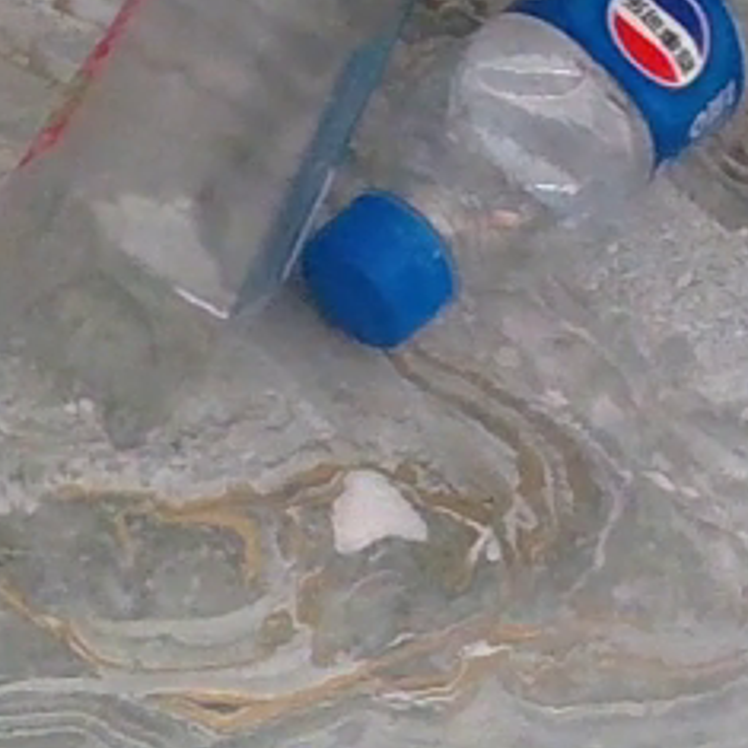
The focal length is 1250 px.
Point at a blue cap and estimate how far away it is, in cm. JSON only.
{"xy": [380, 265], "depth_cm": 25.8}
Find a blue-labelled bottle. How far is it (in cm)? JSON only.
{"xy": [612, 68], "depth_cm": 27.8}
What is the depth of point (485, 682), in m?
0.266
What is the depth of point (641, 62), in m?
0.281
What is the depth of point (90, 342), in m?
0.249
